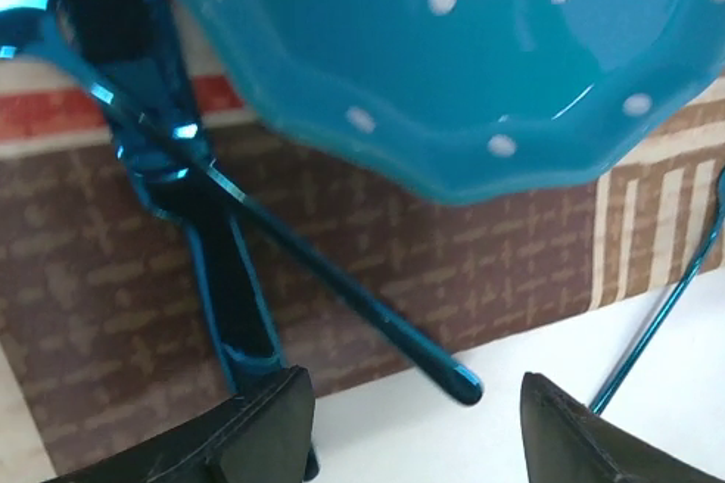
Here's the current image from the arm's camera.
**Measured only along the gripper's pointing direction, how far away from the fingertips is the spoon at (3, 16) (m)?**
0.029 m

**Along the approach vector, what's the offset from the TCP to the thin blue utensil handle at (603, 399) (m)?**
0.057 m

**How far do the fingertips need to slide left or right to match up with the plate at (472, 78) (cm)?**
1.6 cm right

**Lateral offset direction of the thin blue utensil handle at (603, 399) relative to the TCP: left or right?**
right

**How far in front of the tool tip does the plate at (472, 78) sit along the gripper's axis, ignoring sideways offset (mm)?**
64 mm

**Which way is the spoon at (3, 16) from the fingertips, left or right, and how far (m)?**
0.076 m left

